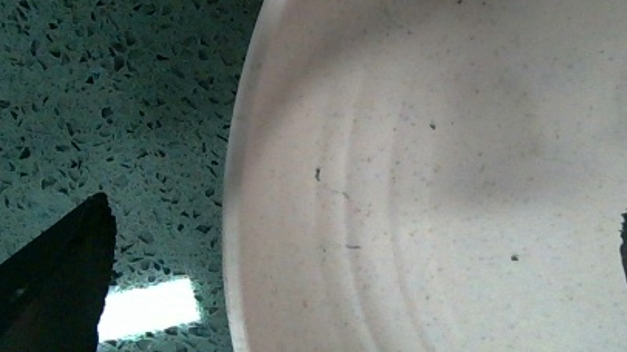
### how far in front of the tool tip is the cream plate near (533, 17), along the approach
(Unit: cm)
3.0 cm

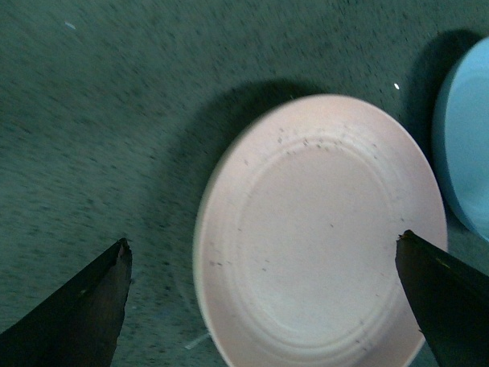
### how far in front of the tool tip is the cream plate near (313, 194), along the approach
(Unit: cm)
13.2 cm

